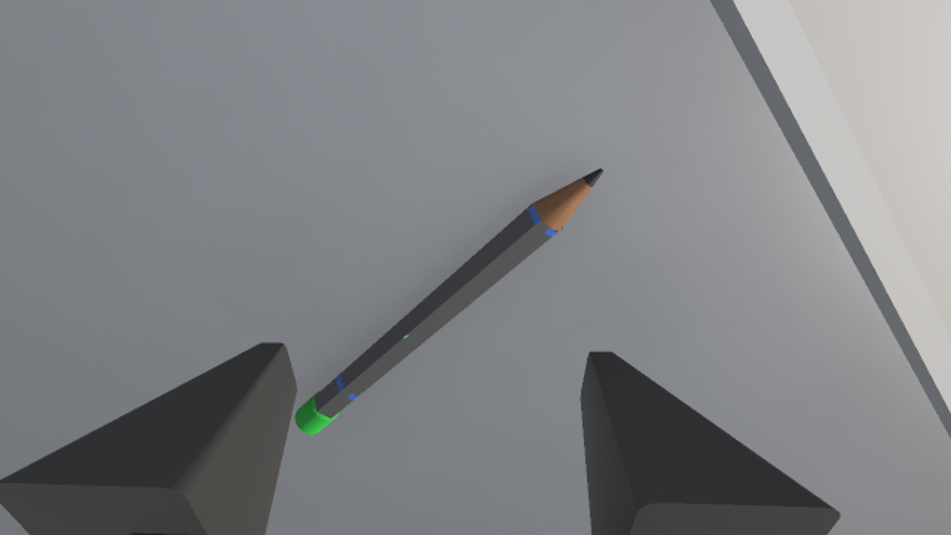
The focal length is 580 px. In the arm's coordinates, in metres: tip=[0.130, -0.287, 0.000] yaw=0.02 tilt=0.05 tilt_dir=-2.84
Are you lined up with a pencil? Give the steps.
Pencil: pixel (448, 300)
Spot straight below the gripper: (445, 320)
Error right in the picture: about 0.001 m
Error up in the picture: about 0.007 m
Picture right, in the arm's axes = (cos(yaw), sin(yaw)) = (cos(0.02), sin(0.02)) = (1.000, 0.020)
Picture up, in the arm's axes = (-sin(yaw), cos(yaw)) = (-0.020, 1.000)
Move = error right * picture right + error up * picture up = 0.001 * (1.000, 0.020) + 0.007 * (-0.020, 1.000) = (0.001, 0.007) m
Target = tip + move = (0.130, -0.287) + (0.001, 0.007) = (0.131, -0.280) m
Distance to move = sqrt(0.001^2 + 0.007^2) = 0.007 m
Lined up (within 0.02 m)? 0.007 < 0.02, so yes
